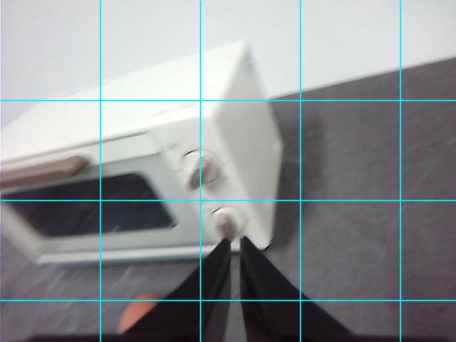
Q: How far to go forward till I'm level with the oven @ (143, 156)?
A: Roughly 7.4 inches.
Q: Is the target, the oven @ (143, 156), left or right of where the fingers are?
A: left
